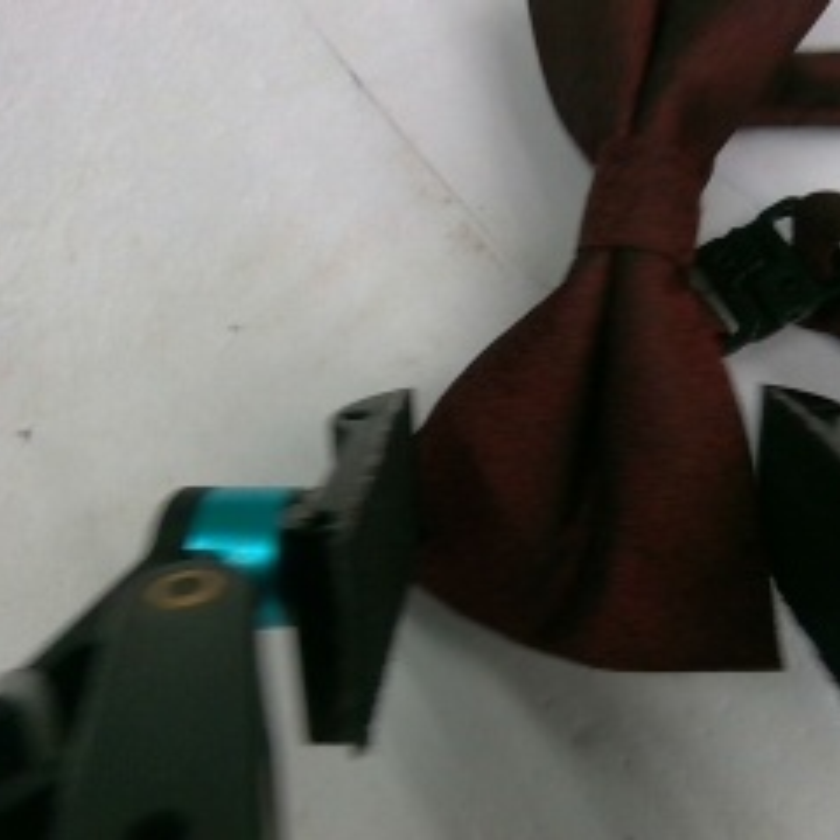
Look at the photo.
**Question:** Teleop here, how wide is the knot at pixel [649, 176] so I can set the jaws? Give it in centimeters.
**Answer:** 1.3 cm

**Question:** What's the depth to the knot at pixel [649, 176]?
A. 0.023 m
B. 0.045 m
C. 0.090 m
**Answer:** C

